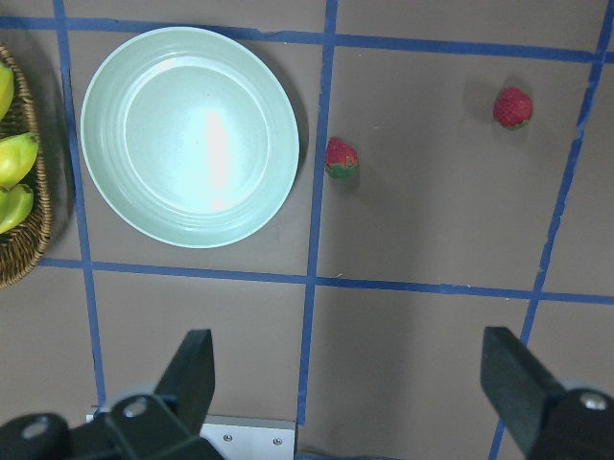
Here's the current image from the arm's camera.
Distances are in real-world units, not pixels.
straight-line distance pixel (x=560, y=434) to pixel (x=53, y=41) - 469 millimeters
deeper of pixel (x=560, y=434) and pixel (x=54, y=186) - Pixel (x=54, y=186)
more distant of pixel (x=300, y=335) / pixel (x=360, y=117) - Pixel (x=300, y=335)
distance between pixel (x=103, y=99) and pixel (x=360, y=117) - 231 millimeters
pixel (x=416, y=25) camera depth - 386 millimeters
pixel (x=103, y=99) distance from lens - 397 millimeters
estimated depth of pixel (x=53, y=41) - 399 millimeters
